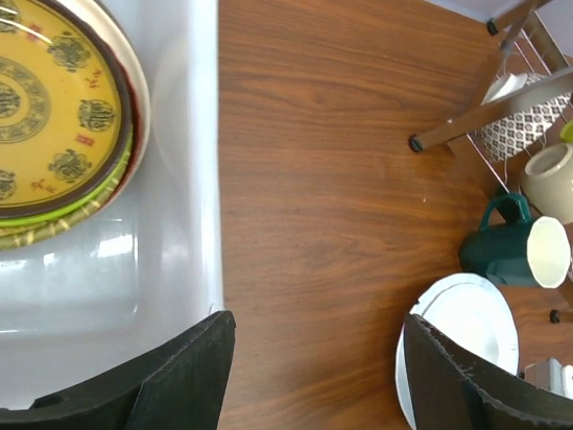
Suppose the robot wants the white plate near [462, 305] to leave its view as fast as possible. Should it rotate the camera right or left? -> left
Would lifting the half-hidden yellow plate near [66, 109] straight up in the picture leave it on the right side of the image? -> no
